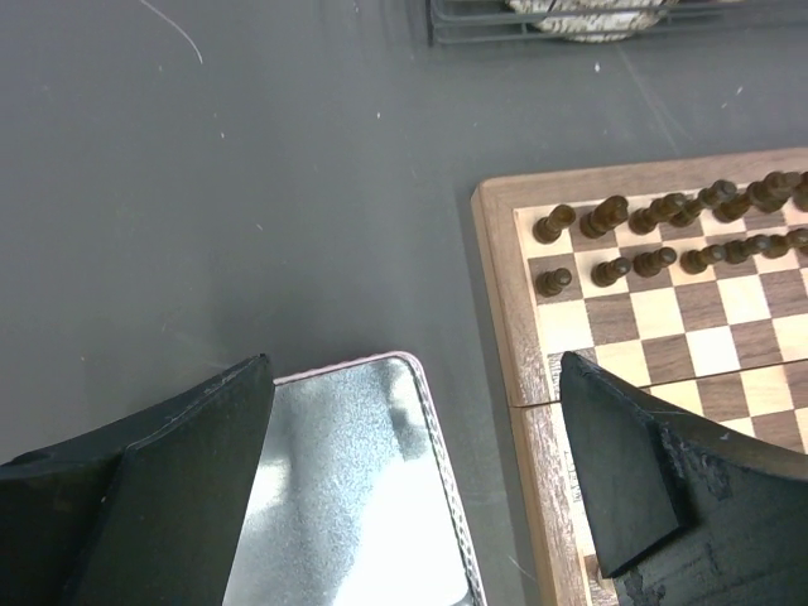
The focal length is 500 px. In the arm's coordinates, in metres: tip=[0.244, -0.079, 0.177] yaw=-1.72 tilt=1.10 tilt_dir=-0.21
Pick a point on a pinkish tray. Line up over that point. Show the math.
Pinkish tray: pixel (341, 505)
Going straight down, the gripper lands at: (387, 392)
Error right in the picture: about -0.027 m
Error up in the picture: about -0.067 m
Picture right, in the arm's axes = (cos(yaw), sin(yaw)) = (cos(-1.72), sin(-1.72)) = (-0.149, -0.989)
Picture up, in the arm's axes = (-sin(yaw), cos(yaw)) = (0.989, -0.149)
Move = error right * picture right + error up * picture up = -0.027 * (-0.149, -0.989) + (-0.067) * (0.989, -0.149) = (-0.062, 0.037) m
New position = tip + move = (0.244, -0.079) + (-0.062, 0.037) = (0.182, -0.042) m
Length of the move = sqrt((-0.062)^2 + 0.037^2) = 0.072 m
Lined up to begin with (within 0.02 m)? 0.072 >= 0.02, so no
